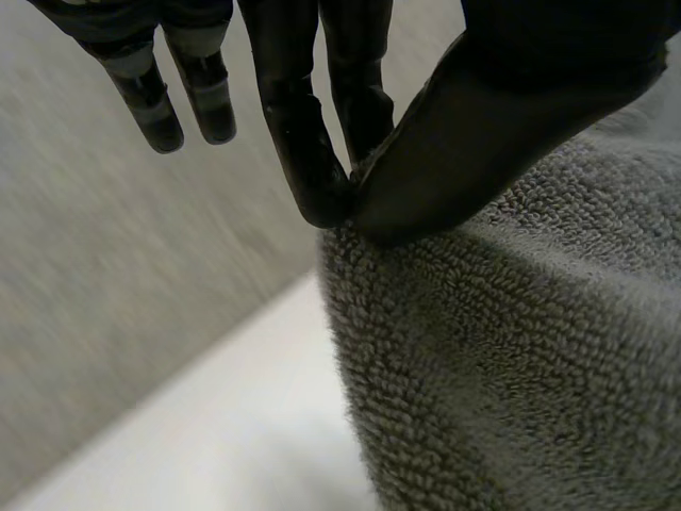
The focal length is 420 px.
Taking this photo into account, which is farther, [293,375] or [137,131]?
[137,131]

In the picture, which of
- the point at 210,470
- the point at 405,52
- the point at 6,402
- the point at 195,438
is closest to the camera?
the point at 210,470

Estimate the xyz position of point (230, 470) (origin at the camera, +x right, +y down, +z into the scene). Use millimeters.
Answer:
(-95, 181, 356)

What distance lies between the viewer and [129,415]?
572 mm

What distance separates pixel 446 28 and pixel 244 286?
68.3 centimetres

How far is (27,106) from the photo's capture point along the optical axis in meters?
0.50

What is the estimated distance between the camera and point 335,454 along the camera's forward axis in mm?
309

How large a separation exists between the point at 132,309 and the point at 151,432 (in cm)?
17.0

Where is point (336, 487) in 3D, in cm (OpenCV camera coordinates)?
(-0.3, 15.4, 28.1)

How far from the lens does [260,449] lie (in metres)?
0.36

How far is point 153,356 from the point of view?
1.940 feet

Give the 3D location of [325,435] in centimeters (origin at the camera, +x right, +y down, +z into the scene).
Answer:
(-1.3, 14.1, 33.3)

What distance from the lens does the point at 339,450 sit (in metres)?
0.31

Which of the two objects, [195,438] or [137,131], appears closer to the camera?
[195,438]

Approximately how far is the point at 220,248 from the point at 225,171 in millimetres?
117

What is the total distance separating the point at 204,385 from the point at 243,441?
177mm

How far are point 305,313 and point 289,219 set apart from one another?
187mm

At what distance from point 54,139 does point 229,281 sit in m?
0.29

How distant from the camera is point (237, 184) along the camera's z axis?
25.44 inches

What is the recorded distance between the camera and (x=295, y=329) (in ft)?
1.81

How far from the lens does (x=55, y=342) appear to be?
0.53m

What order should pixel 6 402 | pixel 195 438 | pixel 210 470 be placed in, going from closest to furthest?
pixel 210 470 < pixel 195 438 < pixel 6 402
